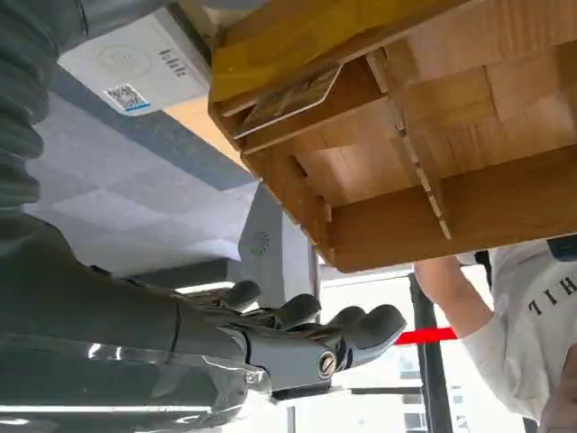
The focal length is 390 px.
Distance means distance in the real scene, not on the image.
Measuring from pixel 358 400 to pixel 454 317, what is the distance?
108.09 inches

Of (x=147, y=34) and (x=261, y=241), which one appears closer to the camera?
(x=147, y=34)

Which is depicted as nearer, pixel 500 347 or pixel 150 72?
pixel 150 72

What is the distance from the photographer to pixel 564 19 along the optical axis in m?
0.19

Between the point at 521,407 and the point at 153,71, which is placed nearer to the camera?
the point at 153,71

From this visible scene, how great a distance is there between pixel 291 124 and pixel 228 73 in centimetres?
5.1

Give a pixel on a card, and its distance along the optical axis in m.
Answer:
(289, 101), 0.202 m

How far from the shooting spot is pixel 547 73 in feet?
0.73

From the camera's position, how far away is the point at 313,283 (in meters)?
1.55

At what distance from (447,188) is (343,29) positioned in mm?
153

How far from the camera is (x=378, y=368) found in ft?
10.66

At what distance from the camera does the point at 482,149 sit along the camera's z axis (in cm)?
27.7

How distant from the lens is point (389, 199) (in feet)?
1.06

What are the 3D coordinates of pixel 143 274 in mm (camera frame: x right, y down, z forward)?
(-1299, 524, 3543)

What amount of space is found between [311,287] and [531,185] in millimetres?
1283

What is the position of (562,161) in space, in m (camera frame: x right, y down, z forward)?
(0.189, -0.038, 0.261)

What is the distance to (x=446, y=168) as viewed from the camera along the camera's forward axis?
0.970 ft

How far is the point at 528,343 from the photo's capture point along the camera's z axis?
0.78 m
